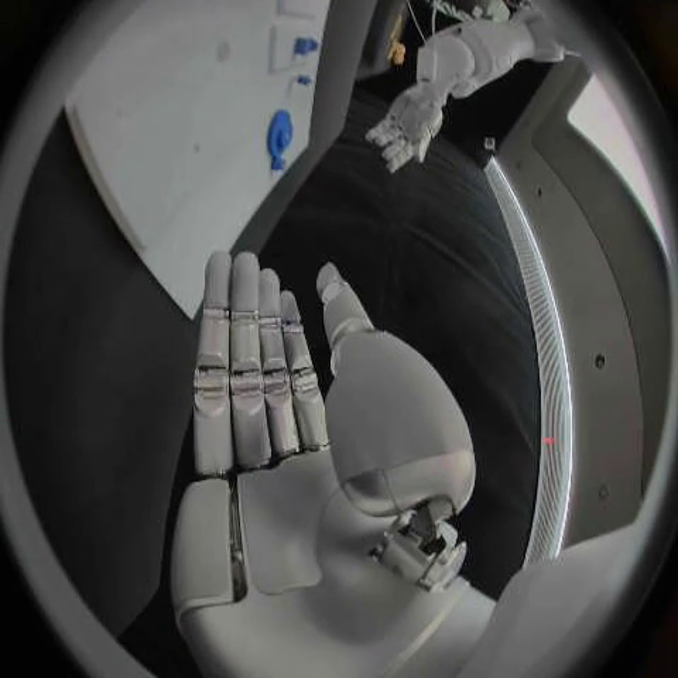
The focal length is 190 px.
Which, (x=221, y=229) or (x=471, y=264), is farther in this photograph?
(x=471, y=264)

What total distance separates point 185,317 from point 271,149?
0.231 metres

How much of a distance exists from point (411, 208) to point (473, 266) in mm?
520

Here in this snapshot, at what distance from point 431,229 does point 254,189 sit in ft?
3.606

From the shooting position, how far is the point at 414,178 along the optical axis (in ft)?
3.736

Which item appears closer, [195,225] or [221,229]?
[195,225]

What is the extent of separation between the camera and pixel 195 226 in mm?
161

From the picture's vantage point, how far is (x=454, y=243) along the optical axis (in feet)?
3.379

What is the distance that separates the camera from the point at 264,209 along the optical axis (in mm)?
317

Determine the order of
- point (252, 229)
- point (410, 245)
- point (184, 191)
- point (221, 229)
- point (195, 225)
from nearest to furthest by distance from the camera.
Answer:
point (184, 191), point (195, 225), point (221, 229), point (252, 229), point (410, 245)

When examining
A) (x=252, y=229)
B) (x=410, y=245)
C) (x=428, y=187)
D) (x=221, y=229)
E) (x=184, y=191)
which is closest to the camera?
(x=184, y=191)

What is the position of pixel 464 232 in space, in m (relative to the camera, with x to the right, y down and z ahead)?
(0.961, -0.622, 1.117)

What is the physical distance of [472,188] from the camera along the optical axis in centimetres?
149.9

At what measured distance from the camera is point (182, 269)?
16.6cm

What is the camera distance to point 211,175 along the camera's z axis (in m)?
0.149

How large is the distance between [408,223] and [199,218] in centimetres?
105.7

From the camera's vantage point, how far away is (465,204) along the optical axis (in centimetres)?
128.7

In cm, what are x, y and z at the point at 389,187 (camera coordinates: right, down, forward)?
(34.7, -74.8, 100.6)

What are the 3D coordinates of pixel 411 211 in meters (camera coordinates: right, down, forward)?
(0.476, -0.615, 0.995)

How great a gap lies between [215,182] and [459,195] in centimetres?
193.0

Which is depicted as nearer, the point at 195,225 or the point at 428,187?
the point at 195,225

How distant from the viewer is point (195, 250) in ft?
0.580

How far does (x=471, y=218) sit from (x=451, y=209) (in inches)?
10.92
